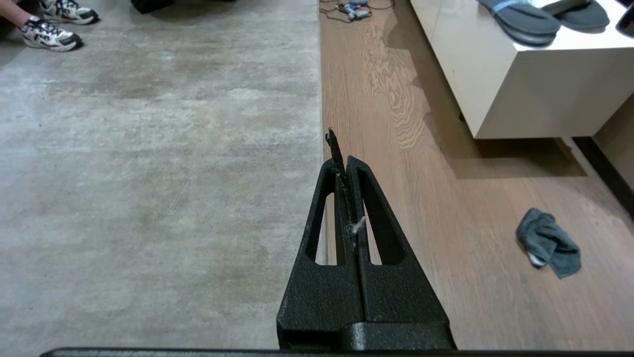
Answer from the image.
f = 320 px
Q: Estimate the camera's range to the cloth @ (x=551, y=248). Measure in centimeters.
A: 85.4
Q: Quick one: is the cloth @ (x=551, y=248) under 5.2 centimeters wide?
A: Nope.
